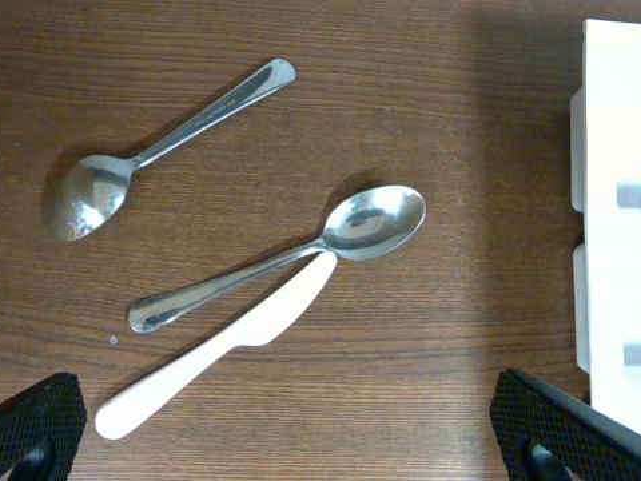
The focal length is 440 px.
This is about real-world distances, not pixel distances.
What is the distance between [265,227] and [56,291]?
0.134 m

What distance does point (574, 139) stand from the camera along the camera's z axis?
0.280m

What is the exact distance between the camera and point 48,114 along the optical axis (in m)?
0.266

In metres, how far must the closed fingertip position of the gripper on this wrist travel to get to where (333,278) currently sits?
0.184

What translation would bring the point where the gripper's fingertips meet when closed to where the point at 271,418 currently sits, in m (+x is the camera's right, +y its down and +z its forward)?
(-0.022, 0.075, 0.168)

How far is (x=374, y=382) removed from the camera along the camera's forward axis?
273mm

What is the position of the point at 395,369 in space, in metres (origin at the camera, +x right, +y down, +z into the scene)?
(0.047, 0.081, 0.276)

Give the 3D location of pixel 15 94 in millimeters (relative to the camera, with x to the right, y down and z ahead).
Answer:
(-197, -95, 265)

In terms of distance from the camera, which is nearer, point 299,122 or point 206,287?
point 206,287

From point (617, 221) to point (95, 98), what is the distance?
1.056 ft

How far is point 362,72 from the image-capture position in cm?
29.7

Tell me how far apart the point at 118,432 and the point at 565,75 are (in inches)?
14.88

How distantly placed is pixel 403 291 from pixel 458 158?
0.320 feet

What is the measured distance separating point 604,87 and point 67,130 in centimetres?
32.4

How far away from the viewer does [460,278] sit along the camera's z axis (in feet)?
0.945

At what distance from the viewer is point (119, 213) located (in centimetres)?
26.5

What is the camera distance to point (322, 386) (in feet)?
0.882

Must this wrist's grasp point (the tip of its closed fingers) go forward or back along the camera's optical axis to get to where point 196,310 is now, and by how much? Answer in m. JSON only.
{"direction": "forward", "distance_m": 0.169}

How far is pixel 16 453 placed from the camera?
0.229 ft

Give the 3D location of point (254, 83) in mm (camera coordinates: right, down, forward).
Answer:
(-44, -104, 284)

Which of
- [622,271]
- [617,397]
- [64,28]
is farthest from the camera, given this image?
[622,271]

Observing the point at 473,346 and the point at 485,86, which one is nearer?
the point at 473,346

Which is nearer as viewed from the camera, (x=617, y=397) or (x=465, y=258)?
(x=617, y=397)

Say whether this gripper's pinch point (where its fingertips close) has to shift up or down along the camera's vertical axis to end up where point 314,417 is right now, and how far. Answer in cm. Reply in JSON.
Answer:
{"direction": "down", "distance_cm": 7.5}

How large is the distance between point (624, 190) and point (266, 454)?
0.293 meters

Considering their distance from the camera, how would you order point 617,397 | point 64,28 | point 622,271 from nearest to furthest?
point 617,397 < point 64,28 < point 622,271

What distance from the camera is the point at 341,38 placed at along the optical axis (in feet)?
0.977
